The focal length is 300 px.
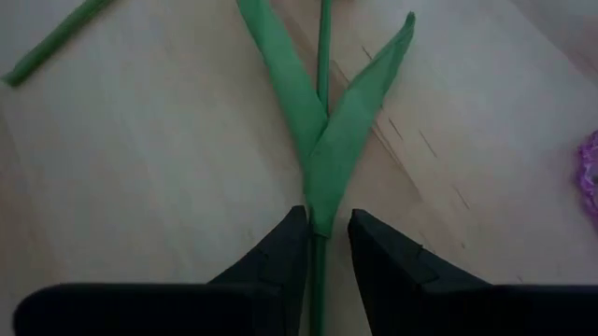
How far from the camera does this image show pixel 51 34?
126 mm

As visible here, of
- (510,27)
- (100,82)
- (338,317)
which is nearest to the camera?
(338,317)

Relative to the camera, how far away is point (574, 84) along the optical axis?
0.461ft

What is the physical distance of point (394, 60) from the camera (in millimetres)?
128

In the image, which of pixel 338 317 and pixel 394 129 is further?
pixel 394 129

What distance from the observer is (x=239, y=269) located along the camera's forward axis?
63 millimetres

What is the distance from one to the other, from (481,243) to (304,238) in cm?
7.3

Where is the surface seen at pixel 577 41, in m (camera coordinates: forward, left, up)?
(0.149, -0.137, 0.064)

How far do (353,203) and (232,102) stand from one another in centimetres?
6.4

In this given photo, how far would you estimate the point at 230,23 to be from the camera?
13.7 centimetres

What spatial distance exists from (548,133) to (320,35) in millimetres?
109

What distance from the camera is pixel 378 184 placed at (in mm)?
117

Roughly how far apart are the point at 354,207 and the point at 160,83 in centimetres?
9.3

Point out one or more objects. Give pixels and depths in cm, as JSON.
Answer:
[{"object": "thin green stem", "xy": [319, 271], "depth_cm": 10.4}]

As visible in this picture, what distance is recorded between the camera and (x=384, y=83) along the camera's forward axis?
0.402ft

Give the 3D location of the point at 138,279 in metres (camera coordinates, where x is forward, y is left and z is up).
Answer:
(0.100, 0.054, -0.037)

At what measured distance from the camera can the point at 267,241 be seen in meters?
0.078

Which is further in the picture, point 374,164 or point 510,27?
point 510,27
